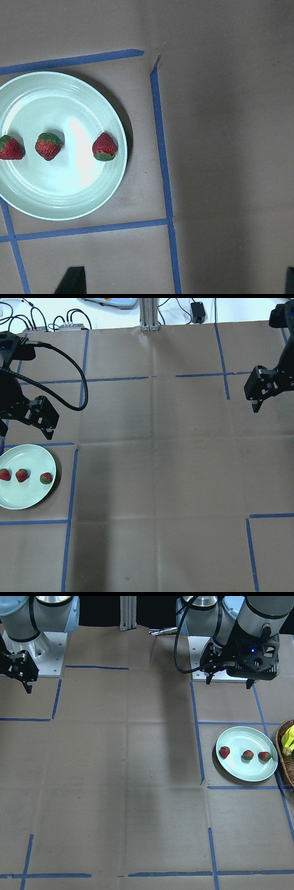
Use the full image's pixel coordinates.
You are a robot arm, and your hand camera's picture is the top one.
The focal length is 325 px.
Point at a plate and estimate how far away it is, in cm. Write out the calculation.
Position in the image: (44, 197)
Edges: (51, 72), (51, 219)
Size in pixels = 219 - 72 = 147 px
True size: about 19.8 cm
Distance from the camera = focal length * true size / size in pixels = 325 * 19.8 / 147 = 43.8 cm
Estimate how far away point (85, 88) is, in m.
0.417
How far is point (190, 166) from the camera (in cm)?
45.2
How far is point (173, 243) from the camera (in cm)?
48.1
